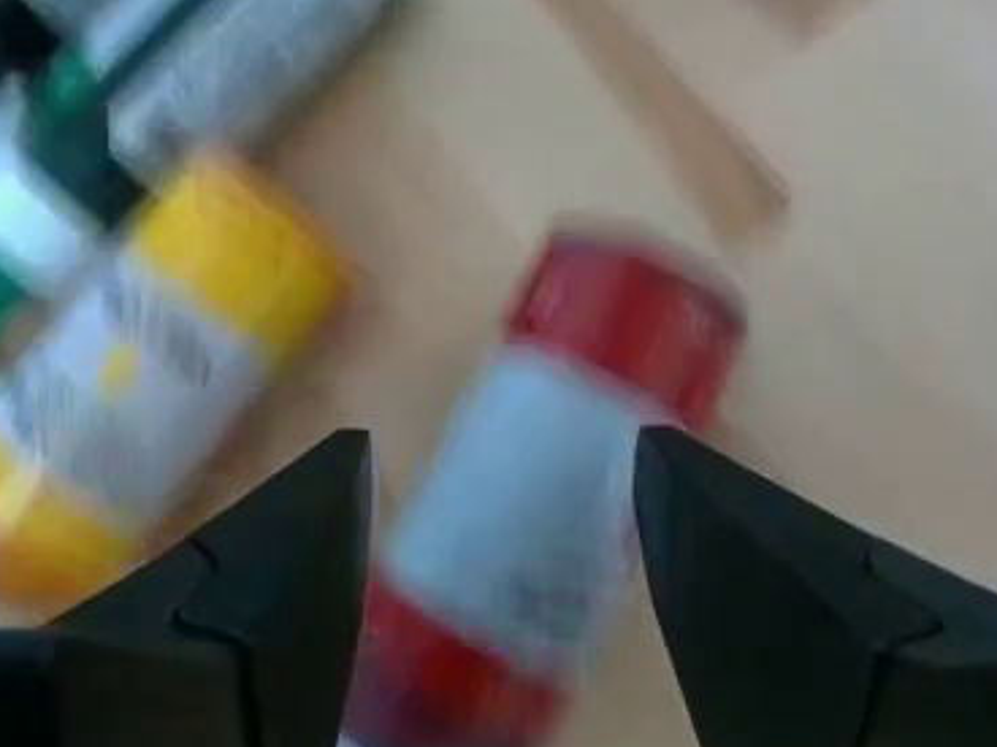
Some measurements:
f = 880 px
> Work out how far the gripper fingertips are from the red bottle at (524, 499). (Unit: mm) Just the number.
13
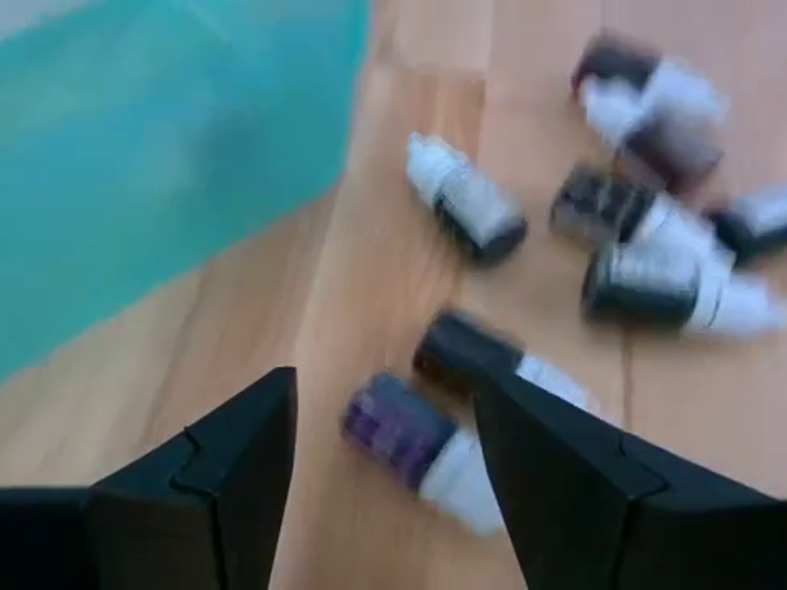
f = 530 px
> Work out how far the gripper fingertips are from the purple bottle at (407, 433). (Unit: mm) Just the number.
14
